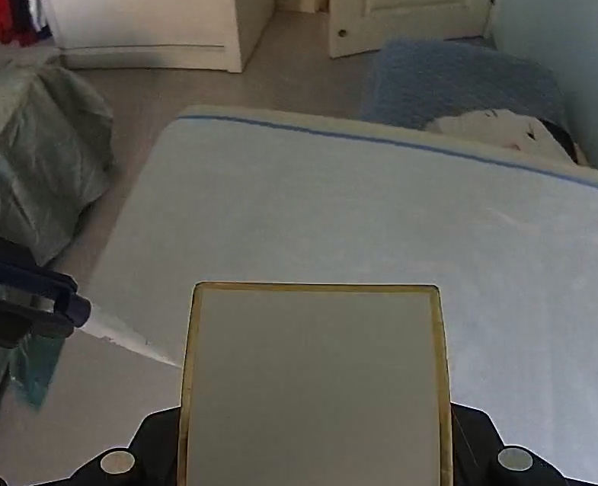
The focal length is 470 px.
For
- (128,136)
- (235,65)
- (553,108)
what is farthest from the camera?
(235,65)

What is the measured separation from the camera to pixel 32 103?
0.993 m

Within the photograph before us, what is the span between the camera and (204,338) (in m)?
0.085

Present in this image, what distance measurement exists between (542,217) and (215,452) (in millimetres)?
355

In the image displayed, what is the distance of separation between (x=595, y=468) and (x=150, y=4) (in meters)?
1.820

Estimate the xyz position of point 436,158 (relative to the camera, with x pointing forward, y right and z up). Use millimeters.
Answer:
(386, 118, 74)

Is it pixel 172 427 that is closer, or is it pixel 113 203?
pixel 172 427

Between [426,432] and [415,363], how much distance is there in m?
0.013

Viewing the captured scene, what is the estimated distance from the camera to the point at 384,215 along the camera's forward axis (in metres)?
0.350

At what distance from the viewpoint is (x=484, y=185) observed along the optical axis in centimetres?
36.9

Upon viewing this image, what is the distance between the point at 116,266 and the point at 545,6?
148.2 centimetres

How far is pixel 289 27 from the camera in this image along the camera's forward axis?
192.8cm

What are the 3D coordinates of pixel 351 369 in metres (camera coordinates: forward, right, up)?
(0.080, 0.009, -0.022)

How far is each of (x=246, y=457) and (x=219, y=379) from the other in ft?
0.049

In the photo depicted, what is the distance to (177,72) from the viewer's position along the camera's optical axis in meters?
1.721

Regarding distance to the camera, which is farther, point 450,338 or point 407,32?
point 407,32

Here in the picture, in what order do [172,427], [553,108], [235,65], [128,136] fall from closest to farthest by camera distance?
[172,427], [553,108], [128,136], [235,65]

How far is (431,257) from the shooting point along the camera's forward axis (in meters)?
0.328

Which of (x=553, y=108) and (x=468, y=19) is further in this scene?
(x=468, y=19)

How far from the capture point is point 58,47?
1724 mm

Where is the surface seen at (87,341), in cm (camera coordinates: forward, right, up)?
(29.1, -14.4, -6.6)

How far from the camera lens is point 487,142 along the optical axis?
624 mm

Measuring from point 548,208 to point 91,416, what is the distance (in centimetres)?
38.1
